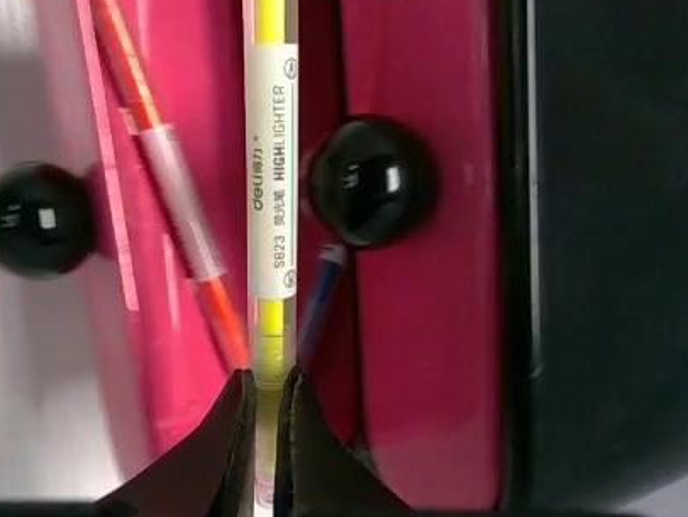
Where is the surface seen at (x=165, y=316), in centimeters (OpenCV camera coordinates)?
(-5.7, 1.8, 20.8)

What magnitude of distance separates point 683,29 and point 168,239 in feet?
0.483

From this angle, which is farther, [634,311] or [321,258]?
[321,258]

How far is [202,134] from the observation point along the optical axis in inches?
8.22

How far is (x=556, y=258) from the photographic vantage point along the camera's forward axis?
13.9cm

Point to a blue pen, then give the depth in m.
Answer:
(322, 295), 0.223 m

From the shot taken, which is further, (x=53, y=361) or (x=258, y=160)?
(x=53, y=361)

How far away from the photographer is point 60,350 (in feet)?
0.846

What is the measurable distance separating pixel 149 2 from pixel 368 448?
146mm

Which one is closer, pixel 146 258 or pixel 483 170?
pixel 483 170

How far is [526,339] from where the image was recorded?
0.138 metres

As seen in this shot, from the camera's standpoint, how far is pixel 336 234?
0.498 feet

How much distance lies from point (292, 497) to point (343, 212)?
0.259 ft

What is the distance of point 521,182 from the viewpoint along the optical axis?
134 mm

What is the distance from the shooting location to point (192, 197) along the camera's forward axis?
0.671 feet

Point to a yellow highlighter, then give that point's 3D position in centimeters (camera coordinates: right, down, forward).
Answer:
[271,100], at (-1.3, -2.8, 11.9)

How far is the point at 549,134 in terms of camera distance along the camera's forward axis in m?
0.136

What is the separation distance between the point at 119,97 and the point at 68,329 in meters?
0.107

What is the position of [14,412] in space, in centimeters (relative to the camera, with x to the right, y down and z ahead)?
(-13.0, 6.0, 24.9)

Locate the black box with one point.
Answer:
(656, 153)

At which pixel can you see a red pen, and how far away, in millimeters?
(168, 187), 202 millimeters
